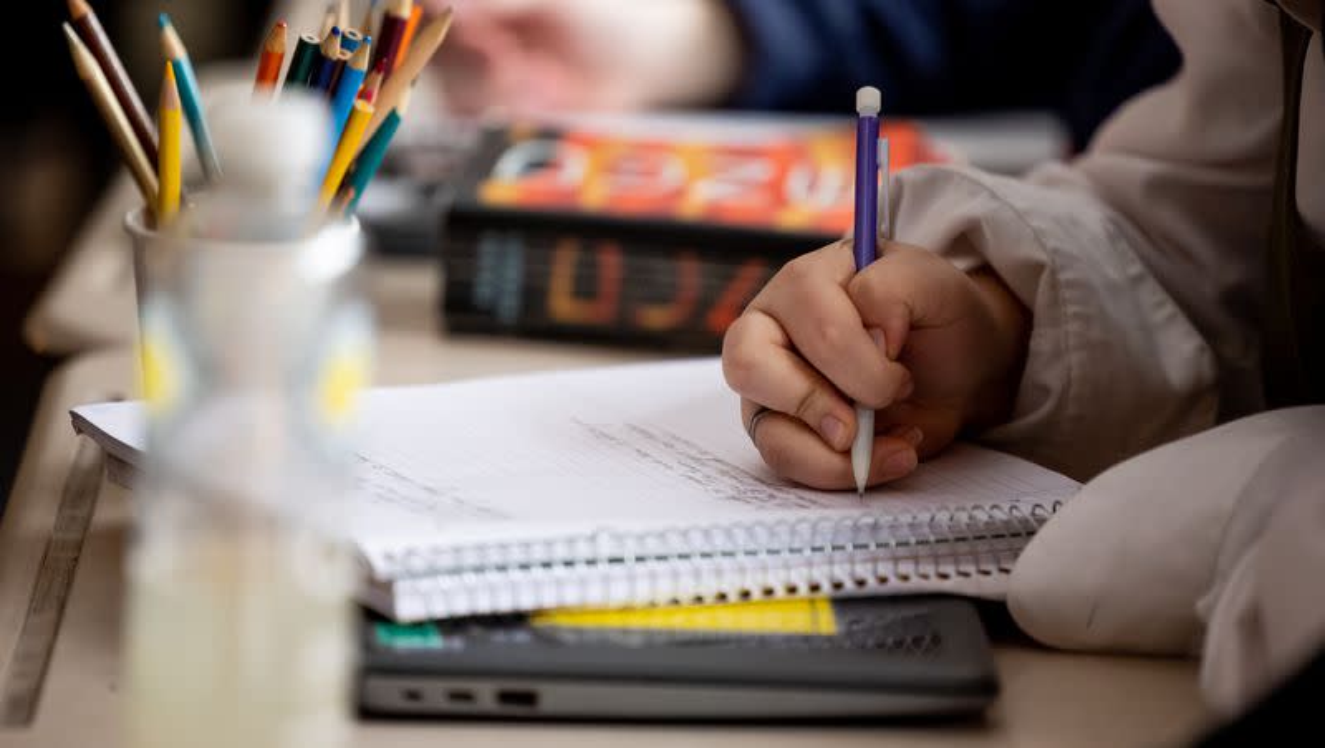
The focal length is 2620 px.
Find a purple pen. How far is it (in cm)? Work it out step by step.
Location: (865, 249)
Edge pixels: (862, 493), (868, 86)
Size in the image = sqrt((868 - 862)^2 + (493 - 86)^2) = 407 px
Actual size ≈ 12.9 cm
Distance from the camera = focal length * actual size / size in the image = 2620 * 12.9 / 407 = 83.0 cm
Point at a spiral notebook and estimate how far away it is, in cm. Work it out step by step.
Location: (636, 498)
Edge pixels: (81, 432), (1042, 523)
Size in the image = sqrt((1042 - 81)^2 + (523 - 432)^2) = 965 px
Actual size ≈ 29.7 cm
Distance from the camera = focal length * actual size / size in the image = 2620 * 29.7 / 965 = 80.6 cm
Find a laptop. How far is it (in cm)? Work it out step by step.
Location: (686, 661)
Edge pixels: (358, 676), (989, 656)
Size in the image = sqrt((989 - 358)^2 + (676 - 656)^2) = 631 px
Actual size ≈ 17.8 cm
Distance from the camera = focal length * actual size / size in the image = 2620 * 17.8 / 631 = 73.9 cm
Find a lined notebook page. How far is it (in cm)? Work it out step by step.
Location: (607, 459)
Edge pixels: (85, 417), (1070, 484)
Size in the image = sqrt((1070 - 85)^2 + (484 - 417)^2) = 987 px
Actual size ≈ 31.8 cm
Distance from the camera = focal length * actual size / size in the image = 2620 * 31.8 / 987 = 84.4 cm
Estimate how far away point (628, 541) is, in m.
0.772
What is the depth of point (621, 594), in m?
0.762
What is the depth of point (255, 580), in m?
0.642
